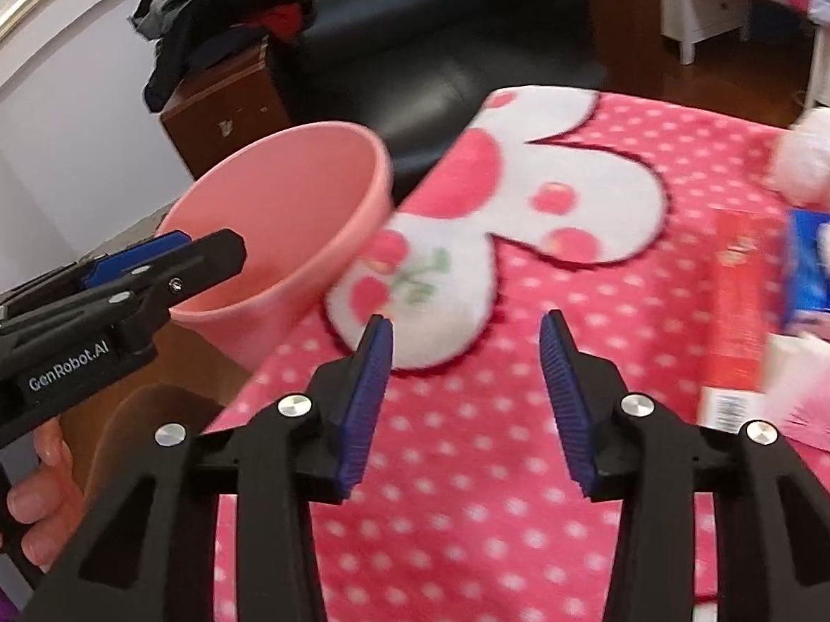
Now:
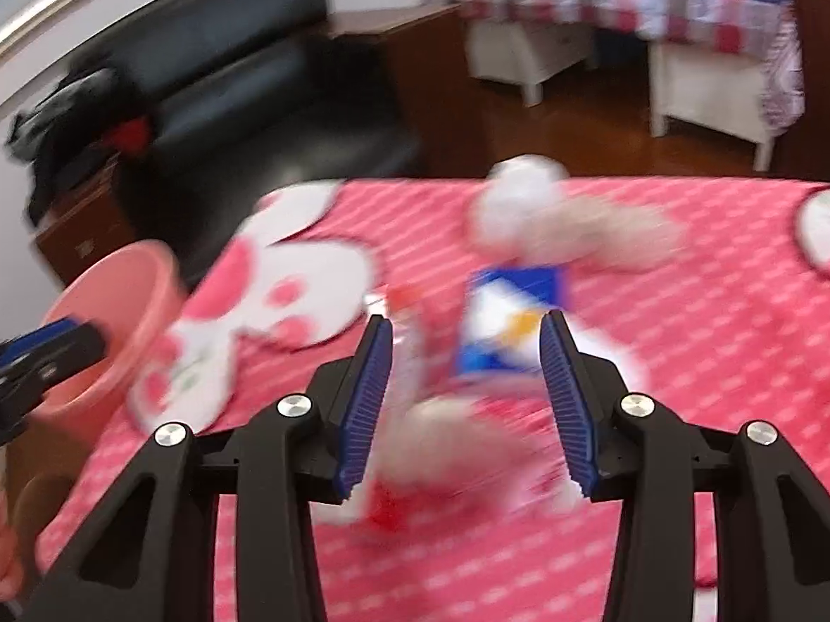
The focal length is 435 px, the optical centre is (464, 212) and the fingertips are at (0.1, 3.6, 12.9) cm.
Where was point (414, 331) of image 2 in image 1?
[754, 259]
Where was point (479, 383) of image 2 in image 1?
[824, 322]
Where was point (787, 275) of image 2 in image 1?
out of view
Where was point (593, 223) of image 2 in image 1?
out of view
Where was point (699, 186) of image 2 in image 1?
out of view
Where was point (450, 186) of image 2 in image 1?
[724, 121]
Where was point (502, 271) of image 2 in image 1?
[816, 215]
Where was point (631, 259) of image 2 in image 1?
out of view
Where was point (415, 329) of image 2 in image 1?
[755, 258]
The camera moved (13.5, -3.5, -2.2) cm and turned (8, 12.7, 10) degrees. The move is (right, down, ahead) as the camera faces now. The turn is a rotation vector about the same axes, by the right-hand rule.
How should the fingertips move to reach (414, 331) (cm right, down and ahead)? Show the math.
Same point in image 1: (754, 259)
Lens distortion: too large to triangulate
Depth ~ 22.5 cm
Right of the camera ~ -2.7 cm
Down from the camera ~ 6.3 cm
Offset = (right, down, depth) - fingertips = (-2.7, 6.3, 22.5) - (0.1, 3.6, 12.9) = (-2.8, 2.7, 9.6) cm
Between the fingers? no
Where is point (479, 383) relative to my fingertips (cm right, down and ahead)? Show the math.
Same point in image 1: (824, 322)
Lens distortion: too large to triangulate
Depth ~ 21.2 cm
Right of the camera ~ 0.8 cm
Down from the camera ~ 8.9 cm
Offset = (right, down, depth) - fingertips = (0.8, 8.9, 21.2) - (0.1, 3.6, 12.9) = (0.7, 5.3, 8.3) cm
Between the fingers? no
